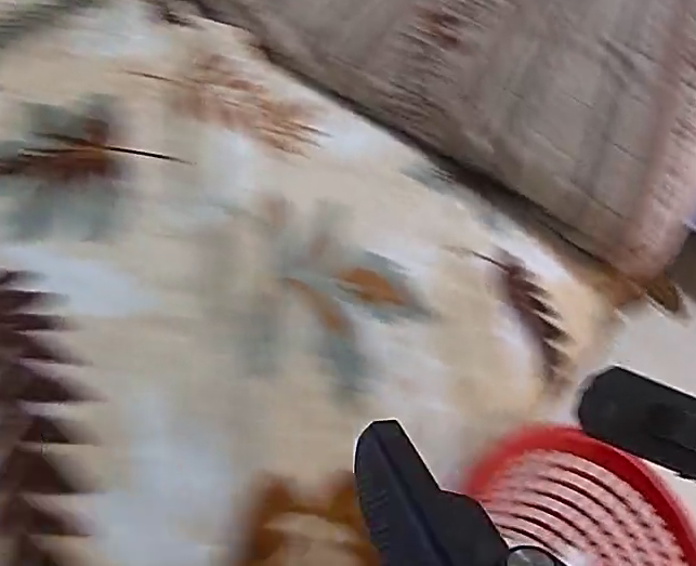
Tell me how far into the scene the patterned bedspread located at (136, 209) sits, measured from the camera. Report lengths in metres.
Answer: ~0.370m
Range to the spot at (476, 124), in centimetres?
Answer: ~55.2cm
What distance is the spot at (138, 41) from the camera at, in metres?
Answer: ~0.525m
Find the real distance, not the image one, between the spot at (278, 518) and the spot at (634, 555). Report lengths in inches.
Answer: ~10.6in
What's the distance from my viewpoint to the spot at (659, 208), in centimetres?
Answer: ~52.2cm
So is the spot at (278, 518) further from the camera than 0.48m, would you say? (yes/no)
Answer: No
